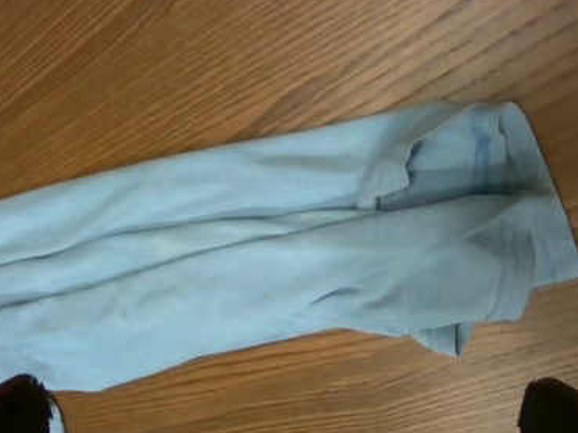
Q: Camera distance of the spot at pixel column 169, row 164?
A: 34.4 centimeters.
Q: What's the straight distance from the spot at pixel column 303, row 47 over to the spot at pixel column 558, row 404?
A: 25.0 centimeters.
Q: What's the spatial distance between the spot at pixel column 536, row 302 and the spot at pixel column 55, row 293?
A: 36.2 centimeters.
Q: I'd like the distance from the camera to the spot at pixel column 558, row 404.
A: 8.3 centimeters.
Q: distance from camera to the spot at pixel column 55, row 293?
A: 42.0 centimeters.
Q: Report the depth value at the spot at pixel column 338, row 355.
A: 33.9 centimeters.
